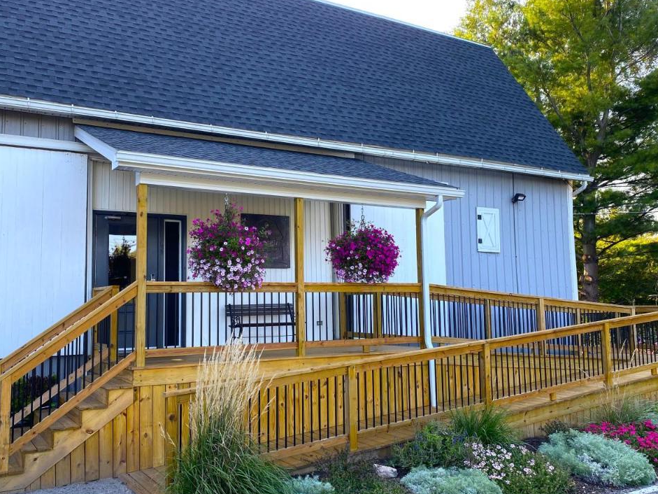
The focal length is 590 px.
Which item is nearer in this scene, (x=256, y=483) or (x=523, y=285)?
(x=256, y=483)

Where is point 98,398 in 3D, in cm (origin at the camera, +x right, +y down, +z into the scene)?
(-225, 148, 566)

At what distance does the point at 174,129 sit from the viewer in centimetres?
790

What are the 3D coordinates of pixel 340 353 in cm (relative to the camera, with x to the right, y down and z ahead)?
(14, 132, 728)

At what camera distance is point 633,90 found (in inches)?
682

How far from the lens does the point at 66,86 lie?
23.7 feet

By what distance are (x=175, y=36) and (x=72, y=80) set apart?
2206mm

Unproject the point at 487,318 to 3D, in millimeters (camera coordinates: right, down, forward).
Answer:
(2253, 1010, 8383)

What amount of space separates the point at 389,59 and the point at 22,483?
9.67m

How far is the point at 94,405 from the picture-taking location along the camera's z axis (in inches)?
214

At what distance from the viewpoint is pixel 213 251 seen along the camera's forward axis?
20.6 feet

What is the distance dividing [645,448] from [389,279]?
4.46 metres

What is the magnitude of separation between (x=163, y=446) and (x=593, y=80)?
16.9 m

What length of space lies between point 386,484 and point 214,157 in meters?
3.73

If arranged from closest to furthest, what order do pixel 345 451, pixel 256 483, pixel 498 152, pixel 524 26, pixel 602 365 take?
pixel 256 483
pixel 345 451
pixel 602 365
pixel 498 152
pixel 524 26

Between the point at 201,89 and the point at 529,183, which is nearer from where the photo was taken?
the point at 201,89

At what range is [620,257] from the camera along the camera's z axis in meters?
19.3

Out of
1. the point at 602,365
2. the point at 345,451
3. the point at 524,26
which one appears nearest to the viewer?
the point at 345,451

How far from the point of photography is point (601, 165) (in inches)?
697

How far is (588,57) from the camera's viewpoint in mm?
17412

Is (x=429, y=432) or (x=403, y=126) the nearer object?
(x=429, y=432)

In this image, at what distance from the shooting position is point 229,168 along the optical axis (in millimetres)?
6162

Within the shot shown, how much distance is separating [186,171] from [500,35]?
19.0 meters
